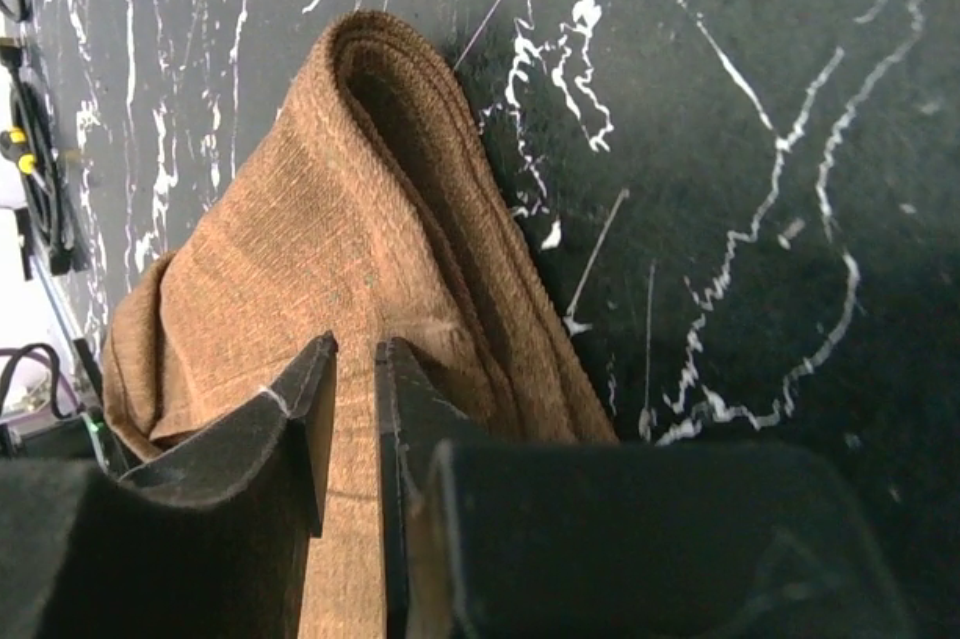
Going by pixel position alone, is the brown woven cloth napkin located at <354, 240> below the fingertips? No
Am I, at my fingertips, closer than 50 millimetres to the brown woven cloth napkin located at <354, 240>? Yes
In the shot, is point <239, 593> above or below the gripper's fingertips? Below
